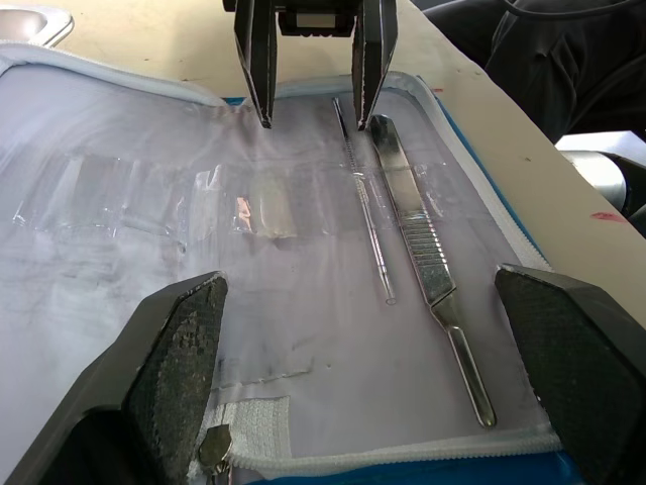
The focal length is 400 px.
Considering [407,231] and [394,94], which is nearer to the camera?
[407,231]

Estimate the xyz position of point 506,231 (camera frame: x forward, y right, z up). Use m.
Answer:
(0.115, 0.053, 0.003)

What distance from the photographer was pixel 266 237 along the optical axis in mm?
115

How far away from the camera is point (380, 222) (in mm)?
118

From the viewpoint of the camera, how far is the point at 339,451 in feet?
0.252

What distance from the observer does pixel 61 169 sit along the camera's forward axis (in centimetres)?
13.5

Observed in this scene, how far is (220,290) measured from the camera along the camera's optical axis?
9.4 cm

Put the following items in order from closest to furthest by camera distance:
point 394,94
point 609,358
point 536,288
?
point 609,358 → point 536,288 → point 394,94

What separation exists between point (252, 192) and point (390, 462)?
0.086 metres

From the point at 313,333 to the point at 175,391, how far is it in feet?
0.116

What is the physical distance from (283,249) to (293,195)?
0.022 meters

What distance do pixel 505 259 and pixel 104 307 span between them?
104 mm

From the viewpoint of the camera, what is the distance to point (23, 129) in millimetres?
151

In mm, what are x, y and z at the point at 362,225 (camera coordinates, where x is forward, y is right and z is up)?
(117, 12, 5)

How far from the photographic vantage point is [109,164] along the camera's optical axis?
136 millimetres

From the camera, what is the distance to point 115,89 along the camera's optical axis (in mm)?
176

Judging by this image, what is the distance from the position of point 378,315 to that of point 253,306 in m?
0.031

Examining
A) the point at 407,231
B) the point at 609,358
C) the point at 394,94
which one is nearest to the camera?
the point at 609,358

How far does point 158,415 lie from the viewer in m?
0.063

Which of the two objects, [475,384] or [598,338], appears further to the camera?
[475,384]

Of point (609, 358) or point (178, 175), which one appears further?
point (178, 175)

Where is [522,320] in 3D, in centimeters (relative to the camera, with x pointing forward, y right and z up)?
(8.6, 4.3, -1.7)
